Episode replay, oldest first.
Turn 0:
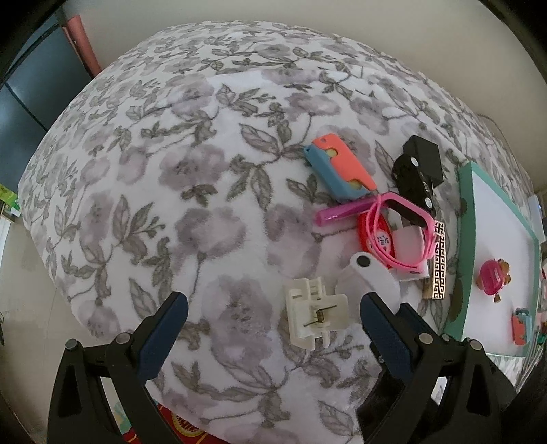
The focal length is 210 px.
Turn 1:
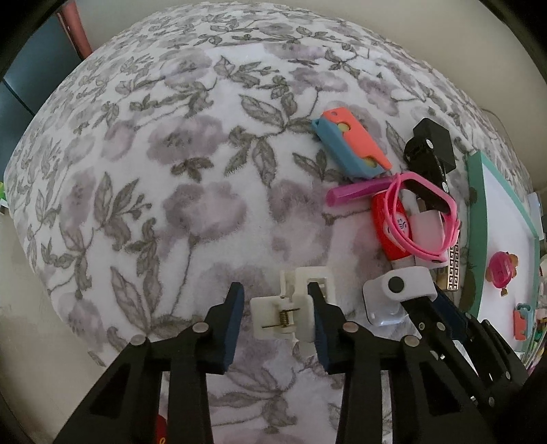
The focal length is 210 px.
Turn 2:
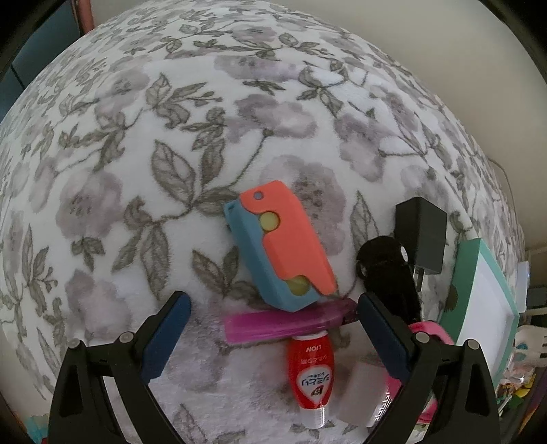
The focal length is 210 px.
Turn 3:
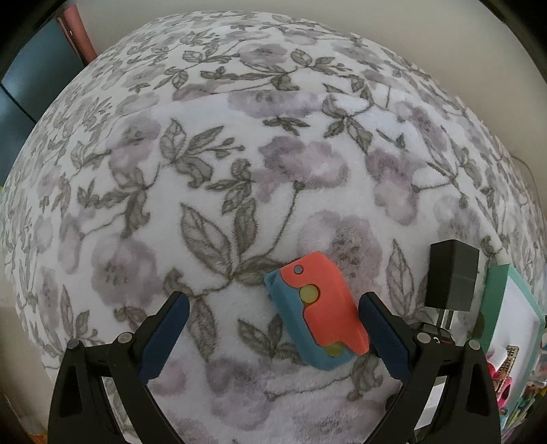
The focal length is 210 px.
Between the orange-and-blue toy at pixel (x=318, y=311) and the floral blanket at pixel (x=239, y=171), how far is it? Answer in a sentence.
The 3D distance between the floral blanket at pixel (x=239, y=171) and the orange-and-blue toy at pixel (x=318, y=311) comes to 4.3 in.
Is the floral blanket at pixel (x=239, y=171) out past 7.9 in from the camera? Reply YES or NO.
NO.
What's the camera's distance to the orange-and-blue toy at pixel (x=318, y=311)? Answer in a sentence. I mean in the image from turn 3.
From where the picture was taken, the orange-and-blue toy at pixel (x=318, y=311) is about 4.3 in away.
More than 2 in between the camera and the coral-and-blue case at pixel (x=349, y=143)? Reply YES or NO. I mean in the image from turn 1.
YES.
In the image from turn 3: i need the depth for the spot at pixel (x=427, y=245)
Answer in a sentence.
Along the camera's viewing axis, the spot at pixel (x=427, y=245) is 5.4 in out.
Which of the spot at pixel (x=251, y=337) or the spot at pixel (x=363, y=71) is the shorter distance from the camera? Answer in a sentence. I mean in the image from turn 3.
Of the spot at pixel (x=363, y=71) and the spot at pixel (x=251, y=337), the one nearer the lens is the spot at pixel (x=251, y=337).
